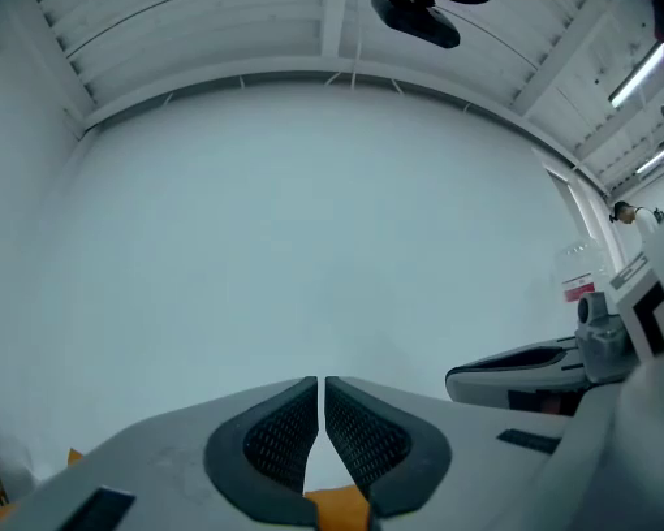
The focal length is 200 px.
Length of the straight line joining point [488, 238] and point [387, 374] in centimetres?
~77.5 cm

Length of the straight line joining point [319, 102] and point [169, 329] in centimetres?
~132.4 cm

Length of the straight line joining point [203, 241] and point [362, 237] in centimetres?
~54.1 cm

Looking at this photo, would you say point [203, 241] is nearer to the camera than point [488, 238]?
yes

Report the depth value at point [408, 199]. [centimetres]
~78.4 cm

